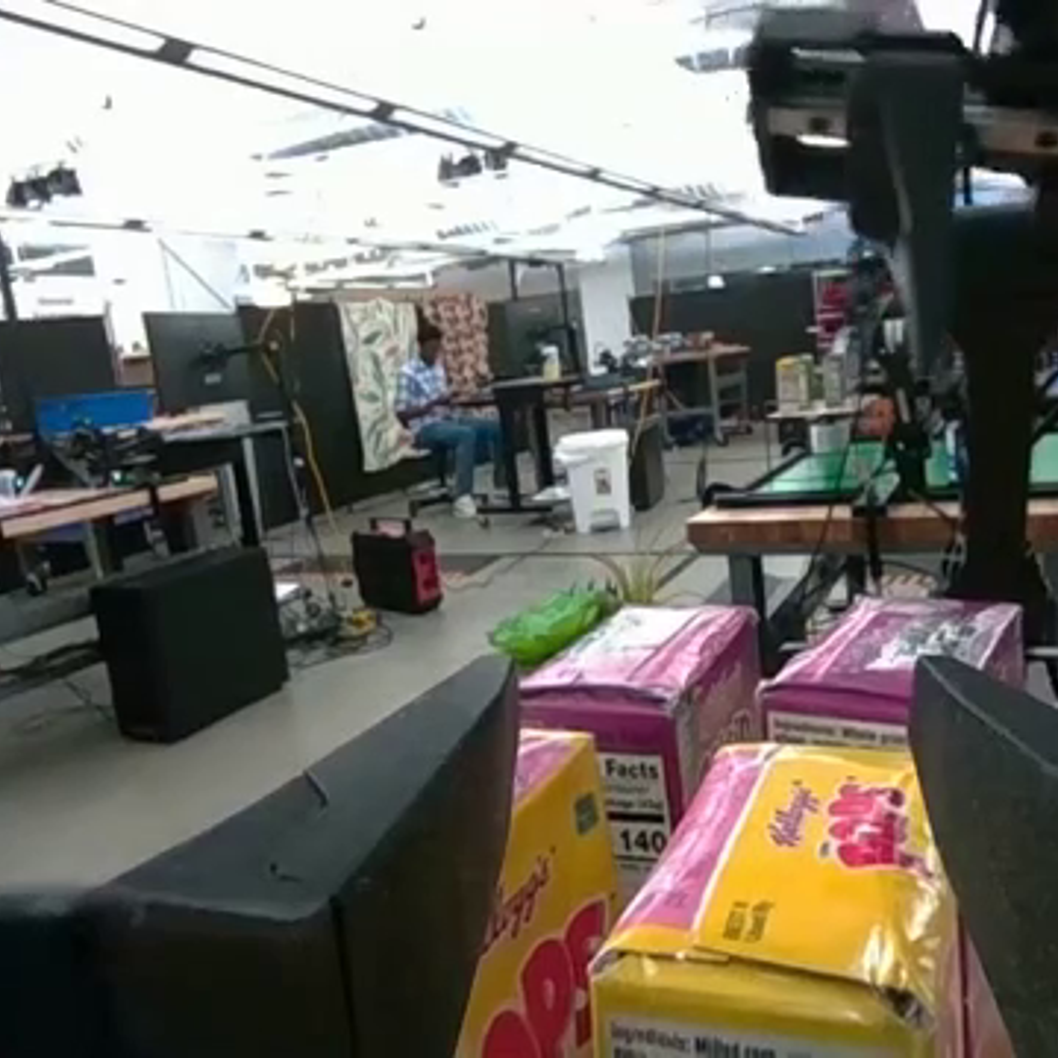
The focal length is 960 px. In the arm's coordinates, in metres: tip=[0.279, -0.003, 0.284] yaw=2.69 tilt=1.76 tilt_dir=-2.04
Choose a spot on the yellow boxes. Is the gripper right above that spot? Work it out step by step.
Yellow boxes: pixel (783, 880)
Where the gripper would land: (749, 978)
Error right in the picture ≈ 0.007 m
Error up in the picture ≈ 0.018 m
Picture right, in the arm's axes = (cos(yaw), sin(yaw)) = (cos(2.69), sin(2.69)) = (-0.900, 0.436)
Picture up, in the arm's axes = (-sin(yaw), cos(yaw)) = (-0.436, -0.900)
Move = error right · picture right + error up · picture up = 0.007 · (-0.900, 0.436) + 0.018 · (-0.436, -0.900) = (-0.014, -0.013) m
New position = tip + move = (0.279, -0.003) + (-0.014, -0.013) = (0.265, -0.016) m
Length of the move = √((-0.014)² + (-0.013)²) = 0.019 m
Lined up (within 0.02 m)? 0.019 < 0.02, so yes
